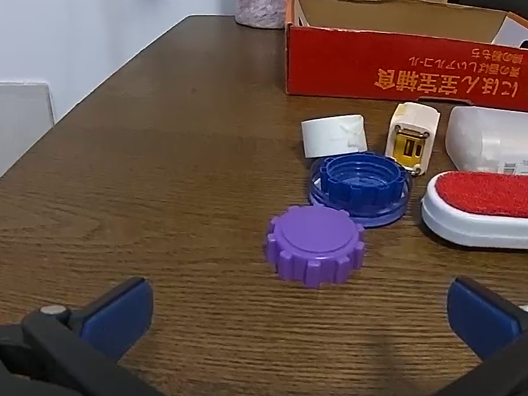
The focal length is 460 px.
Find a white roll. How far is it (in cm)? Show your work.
Location: (334, 136)
Opposite edges: (302, 140), (365, 131)
Apparent size = √((365 - 302)² + (140 - 131)²) = 64 px
Physical size ≈ 4.4 cm
Distance from the camera = focal length × physical size / apparent size = 460 × 4.4 / 64 = 31.6 cm
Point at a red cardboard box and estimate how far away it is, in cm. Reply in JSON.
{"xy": [427, 67], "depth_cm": 43.0}
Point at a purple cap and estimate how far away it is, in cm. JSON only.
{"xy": [314, 235], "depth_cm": 24.1}
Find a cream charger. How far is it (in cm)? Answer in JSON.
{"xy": [412, 139], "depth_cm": 32.0}
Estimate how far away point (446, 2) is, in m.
0.657
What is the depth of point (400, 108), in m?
0.336
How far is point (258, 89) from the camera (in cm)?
46.3
